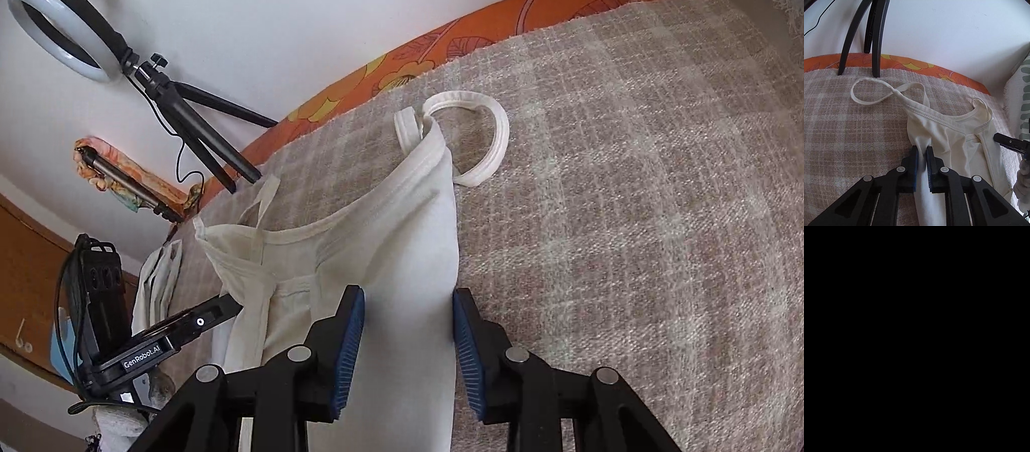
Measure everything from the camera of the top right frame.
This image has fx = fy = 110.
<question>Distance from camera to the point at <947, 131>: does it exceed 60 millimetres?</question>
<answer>Yes</answer>
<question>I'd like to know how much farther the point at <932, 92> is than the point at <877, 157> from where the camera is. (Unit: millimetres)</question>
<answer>Approximately 97 millimetres</answer>
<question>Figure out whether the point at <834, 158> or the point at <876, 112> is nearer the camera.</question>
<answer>The point at <834, 158></answer>
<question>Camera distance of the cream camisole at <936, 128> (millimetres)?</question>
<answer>Approximately 119 millimetres</answer>
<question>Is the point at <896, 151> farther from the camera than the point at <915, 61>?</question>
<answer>No</answer>
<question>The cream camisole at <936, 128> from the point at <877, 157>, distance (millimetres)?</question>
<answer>Approximately 72 millimetres</answer>
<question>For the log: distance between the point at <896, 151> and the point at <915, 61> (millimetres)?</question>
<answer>Approximately 241 millimetres</answer>
